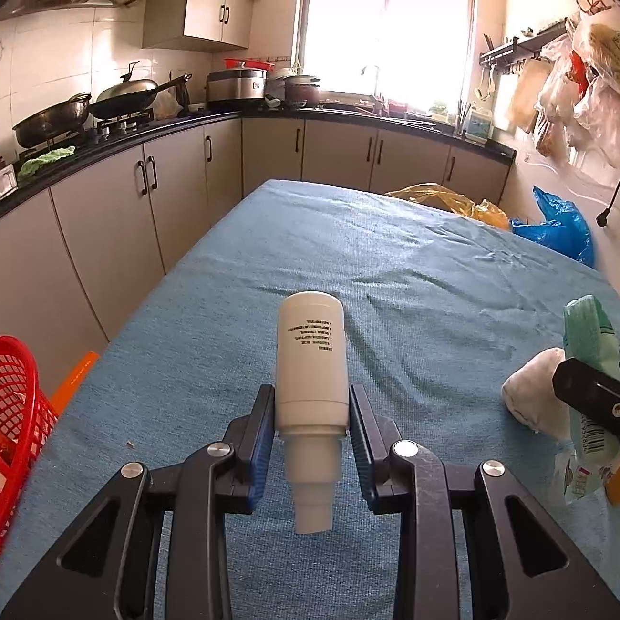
Input: Find the distance between the white bottle located at (311, 362) and the camera.
[A] 8.4 inches
[B] 4.3 inches
[C] 1.2 inches
[D] 2.3 inches
Output: [B] 4.3 inches
Input: With the gripper opened to 0.5 inches, will the white bottle located at (311, 362) fit between the fingers?
[A] Yes
[B] No
Output: [B] No
